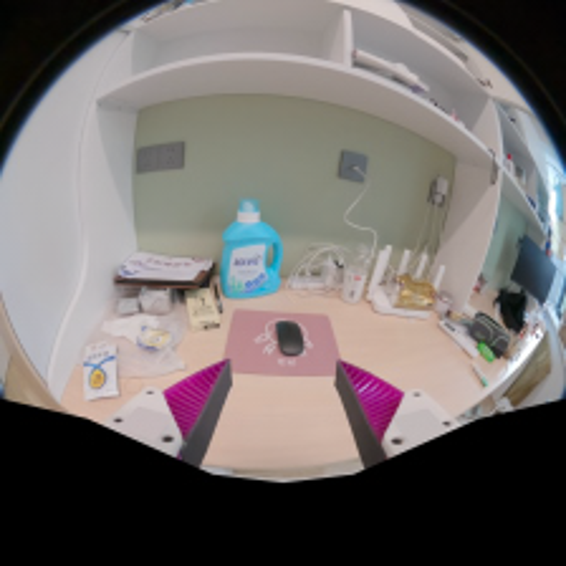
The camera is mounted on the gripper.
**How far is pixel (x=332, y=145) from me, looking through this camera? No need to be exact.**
Pixel (x=332, y=145) sits about 56 cm away.

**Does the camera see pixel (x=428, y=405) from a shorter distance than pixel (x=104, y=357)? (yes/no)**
Yes.

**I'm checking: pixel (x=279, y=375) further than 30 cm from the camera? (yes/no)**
Yes.

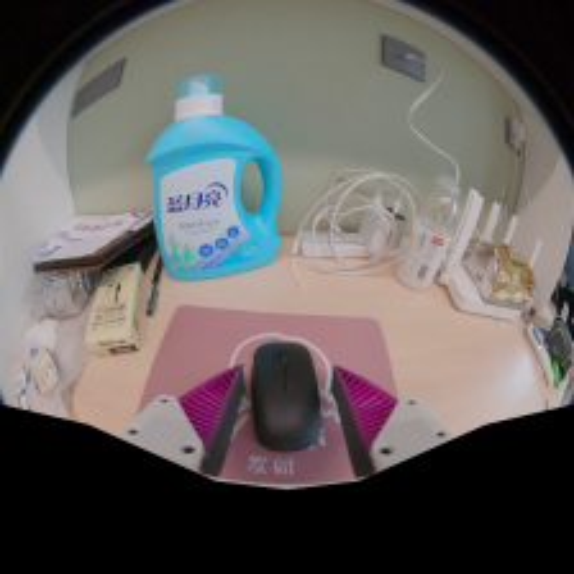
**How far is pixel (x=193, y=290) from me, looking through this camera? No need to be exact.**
Pixel (x=193, y=290) sits about 29 cm away.

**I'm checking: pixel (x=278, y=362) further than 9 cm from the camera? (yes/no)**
Yes.

